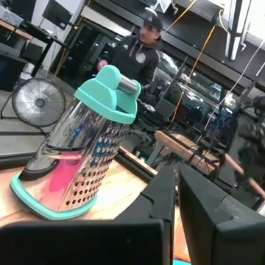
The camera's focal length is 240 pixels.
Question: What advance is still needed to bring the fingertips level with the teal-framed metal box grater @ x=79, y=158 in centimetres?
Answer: 23.0 cm.

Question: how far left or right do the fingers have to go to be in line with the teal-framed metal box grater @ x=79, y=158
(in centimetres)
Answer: Left: 12.9 cm.

